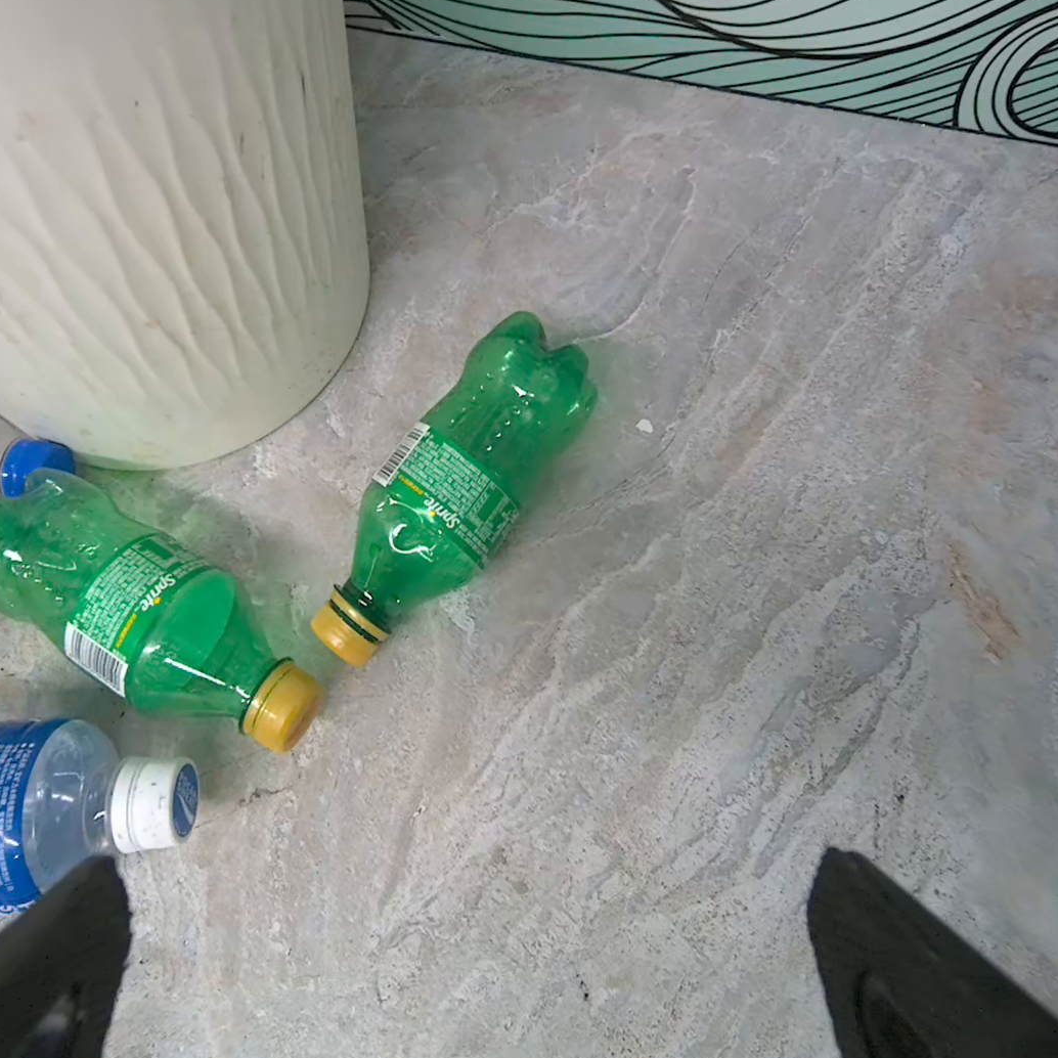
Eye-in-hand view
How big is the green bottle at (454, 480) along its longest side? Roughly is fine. 155 mm
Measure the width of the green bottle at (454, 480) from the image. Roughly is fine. 57 mm
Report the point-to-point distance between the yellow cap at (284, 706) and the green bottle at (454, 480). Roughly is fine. 105 mm
